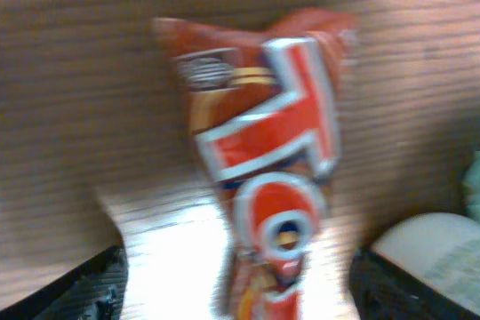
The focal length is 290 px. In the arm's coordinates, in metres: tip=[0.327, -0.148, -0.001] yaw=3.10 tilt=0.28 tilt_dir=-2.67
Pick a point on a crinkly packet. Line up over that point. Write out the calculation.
Crinkly packet: at (262, 78)
Going straight down, the gripper lands at: (228, 251)
Gap right in the picture ≈ 0.005 m
Gap up in the picture ≈ 0.059 m
Picture right, in the arm's axes = (cos(yaw), sin(yaw)) = (cos(3.10), sin(3.10)) = (-0.999, 0.042)
Picture up, in the arm's axes = (-sin(yaw), cos(yaw)) = (-0.042, -0.999)
Move = gap right · picture right + gap up · picture up = 0.005 · (-0.999, 0.042) + 0.059 · (-0.042, -0.999) = (-0.007, -0.059) m
Target = tip + move = (0.327, -0.148) + (-0.007, -0.059) = (0.320, -0.207) m
Distance to move = √((-0.007)² + (-0.059)²) = 0.059 m
Lined up before moving (within 0.02 m)? 0.059 ≥ 0.02, so no
